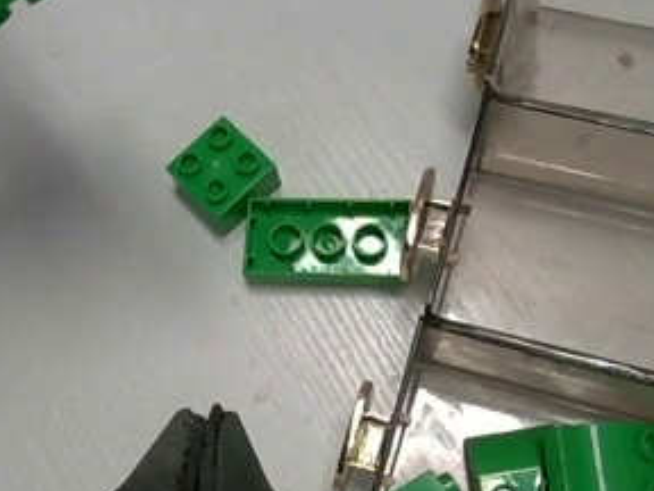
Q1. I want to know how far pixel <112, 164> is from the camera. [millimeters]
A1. 375 millimeters

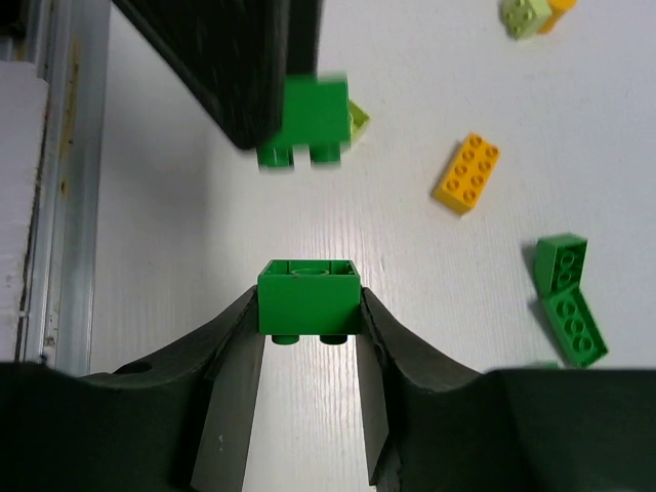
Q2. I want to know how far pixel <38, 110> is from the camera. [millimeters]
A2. 292 millimeters

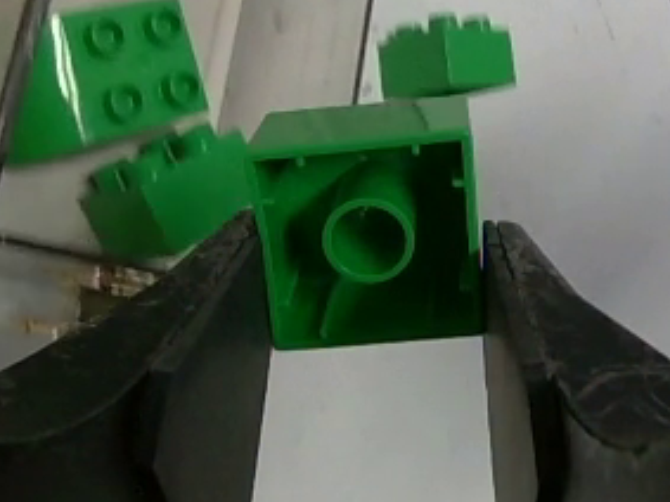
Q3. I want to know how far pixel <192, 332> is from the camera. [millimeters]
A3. 98 millimeters

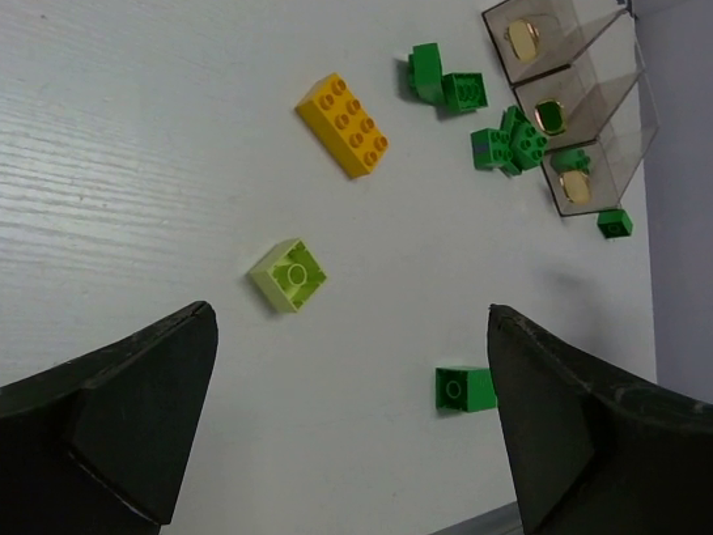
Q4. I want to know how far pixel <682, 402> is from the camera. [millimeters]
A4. 78 millimeters

